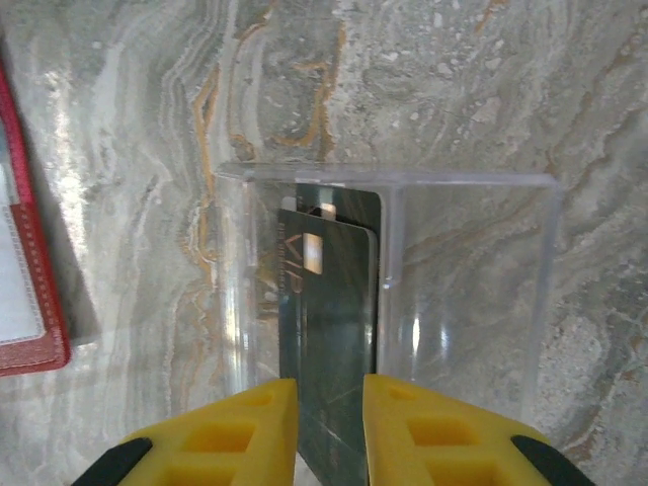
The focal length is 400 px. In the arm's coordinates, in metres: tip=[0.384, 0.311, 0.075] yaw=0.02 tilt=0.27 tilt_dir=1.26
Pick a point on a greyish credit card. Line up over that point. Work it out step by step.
Greyish credit card: at (334, 318)
Where the gripper would land: (322, 352)
Offset right in the image ≈ 0.003 m
Offset up in the image ≈ 0.011 m
Image right, in the arm's axes = (cos(yaw), sin(yaw)) = (cos(0.02), sin(0.02)) = (1.000, 0.020)
Image up, in the arm's axes = (-sin(yaw), cos(yaw)) = (-0.020, 1.000)
Move = offset right × image right + offset up × image up = 0.003 × (1.000, 0.020) + 0.011 × (-0.020, 1.000) = (0.003, 0.011) m
New position = tip + move = (0.384, 0.311) + (0.003, 0.011) = (0.387, 0.322) m
Distance to move = √(0.003² + 0.011²) = 0.011 m
Lined up to begin with (within 0.02 m)? 0.011 < 0.02, so yes
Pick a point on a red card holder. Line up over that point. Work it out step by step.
Red card holder: at (42, 353)
Where the gripper would land: (322, 352)
Offset right in the image ≈ -0.096 m
Offset up in the image ≈ -0.009 m
Image right, in the arm's axes = (cos(yaw), sin(yaw)) = (cos(0.02), sin(0.02)) = (1.000, 0.020)
Image up, in the arm's axes = (-sin(yaw), cos(yaw)) = (-0.020, 1.000)
Move = offset right × image right + offset up × image up = -0.096 × (1.000, 0.020) + (-0.009) × (-0.020, 1.000) = (-0.096, -0.011) m
New position = tip + move = (0.384, 0.311) + (-0.096, -0.011) = (0.288, 0.300) m
Distance to move = √((-0.096)² + (-0.011)²) = 0.097 m
Lined up to begin with (within 0.02 m)? 0.097 ≥ 0.02, so no
